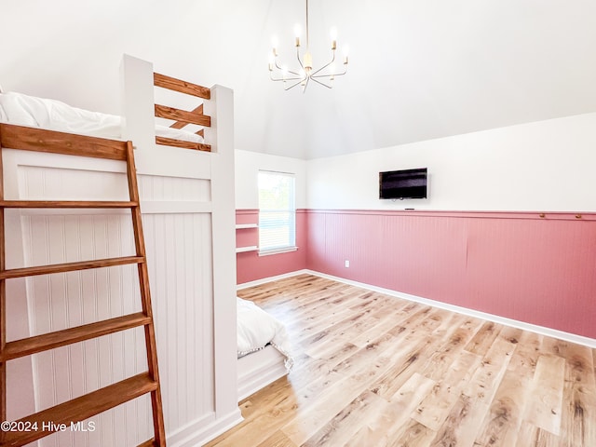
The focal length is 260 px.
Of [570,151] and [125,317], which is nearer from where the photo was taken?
[125,317]

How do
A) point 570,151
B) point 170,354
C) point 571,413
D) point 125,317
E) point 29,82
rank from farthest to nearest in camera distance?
point 570,151, point 29,82, point 571,413, point 170,354, point 125,317

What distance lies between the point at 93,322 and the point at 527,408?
2.71 meters

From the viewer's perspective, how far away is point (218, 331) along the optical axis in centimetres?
158

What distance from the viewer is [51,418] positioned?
37.3 inches

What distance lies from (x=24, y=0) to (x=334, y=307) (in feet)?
13.0

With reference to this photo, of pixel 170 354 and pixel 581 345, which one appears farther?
pixel 581 345

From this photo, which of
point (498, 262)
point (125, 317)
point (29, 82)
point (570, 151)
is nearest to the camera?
point (125, 317)

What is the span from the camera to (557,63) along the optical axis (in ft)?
7.49

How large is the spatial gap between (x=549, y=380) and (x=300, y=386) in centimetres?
199

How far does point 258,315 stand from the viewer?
2111mm

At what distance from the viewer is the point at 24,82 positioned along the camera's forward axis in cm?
218

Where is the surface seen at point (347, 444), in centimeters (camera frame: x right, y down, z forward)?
(29, 129, 150)

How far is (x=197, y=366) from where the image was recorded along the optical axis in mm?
1520

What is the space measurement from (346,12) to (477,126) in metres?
1.98

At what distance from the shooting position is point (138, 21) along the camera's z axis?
86.4 inches

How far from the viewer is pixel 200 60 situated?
8.82 ft

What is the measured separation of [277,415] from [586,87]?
3795 mm

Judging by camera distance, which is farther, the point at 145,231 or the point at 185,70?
the point at 185,70

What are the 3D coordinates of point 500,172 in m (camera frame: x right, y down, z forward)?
(2.37, -0.59, 3.00)

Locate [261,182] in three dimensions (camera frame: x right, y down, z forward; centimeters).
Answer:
(-65, -72, 454)

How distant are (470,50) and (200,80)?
2.75 m

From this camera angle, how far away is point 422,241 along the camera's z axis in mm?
3648
